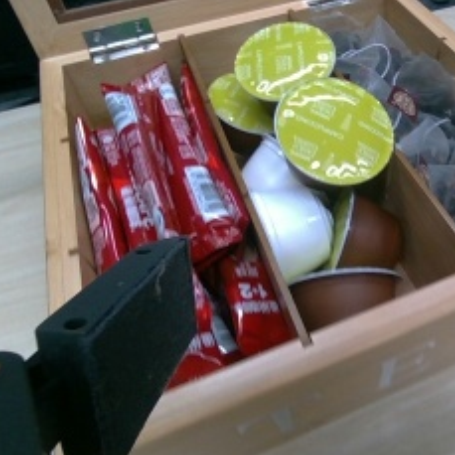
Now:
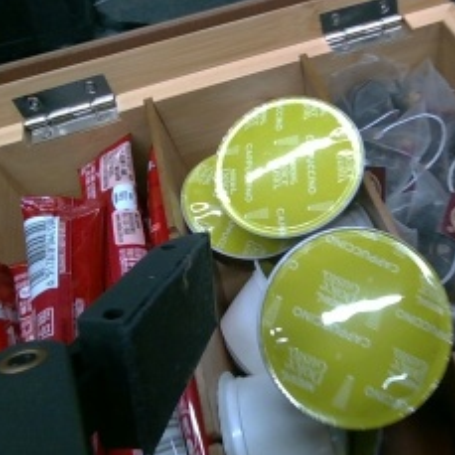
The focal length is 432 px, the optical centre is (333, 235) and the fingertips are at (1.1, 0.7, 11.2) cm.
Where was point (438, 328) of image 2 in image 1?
[384, 135]
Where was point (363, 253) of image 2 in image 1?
[337, 91]
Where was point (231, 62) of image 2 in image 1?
[239, 14]
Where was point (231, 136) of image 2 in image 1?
[246, 45]
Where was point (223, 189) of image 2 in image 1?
[241, 77]
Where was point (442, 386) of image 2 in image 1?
[389, 169]
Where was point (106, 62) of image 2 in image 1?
[150, 9]
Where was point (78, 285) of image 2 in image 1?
[148, 125]
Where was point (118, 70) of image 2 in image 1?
[158, 15]
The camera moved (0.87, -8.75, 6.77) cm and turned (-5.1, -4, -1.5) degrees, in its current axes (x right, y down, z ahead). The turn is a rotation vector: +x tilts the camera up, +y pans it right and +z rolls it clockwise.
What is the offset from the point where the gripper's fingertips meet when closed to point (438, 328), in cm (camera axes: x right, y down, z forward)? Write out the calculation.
Match in image 1: (384, 135)
Lens distortion: small
Without the rotation = (384, 135) rotated by (5.1, 4, 1.5) degrees = (420, 94)
Shift in y = 94 − 328 = -234 px
Pixels from centre = 94 − 235 = -141 px
Depth = (focal length × move down − pixels from centre × move ahead) ÷ shift = (432 × (-8.75) − (-141) × 6.77) ÷ (-234) = (-3780 − (-954.57)) ÷ (-234) = -2825.43 ÷ (-234) = 12.1 cm
Right of the camera = (x − centre x) × depth ÷ focal length = (438 − 333) × 12.1 ÷ 432 = 2.9 cm
Down from the camera = (y − centre y) × depth ÷ focal length = (328 − 235) × 12.1 ÷ 432 = 2.6 cm
Offset = (right, down, depth) − fingertips = (2.9, 2.6, 12.1) − (1.1, 0.7, 11.2) = (1.8, 1.9, 0.9) cm
Between the fingers? no
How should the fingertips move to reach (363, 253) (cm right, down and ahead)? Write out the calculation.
Match in image 1: (337, 91)
Lens distortion: small
Without the rotation = (337, 91) rotated by (5.1, 4, 1.5) degrees = (372, 47)
Shift in y = 47 − 253 = -206 px
Pixels from centre = 47 − 235 = -188 px
Depth = (focal length × move down − pixels from centre × move ahead) ÷ shift = (432 × (-8.75) − (-188) × 6.77) ÷ (-206) = (-3780 − (-1272.76)) ÷ (-206) = -2507.24 ÷ (-206) = 12.2 cm
Right of the camera = (x − centre x) × depth ÷ focal length = (363 − 333) × 12.2 ÷ 432 = 0.8 cm
Down from the camera = (y − centre y) × depth ÷ focal length = (253 − 235) × 12.2 ÷ 432 = 0.5 cm
Offset = (right, down, depth) − fingertips = (0.8, 0.5, 12.2) − (1.1, 0.7, 11.2) = (-0.3, -0.2, 1.0) cm
Between the fingers? maybe
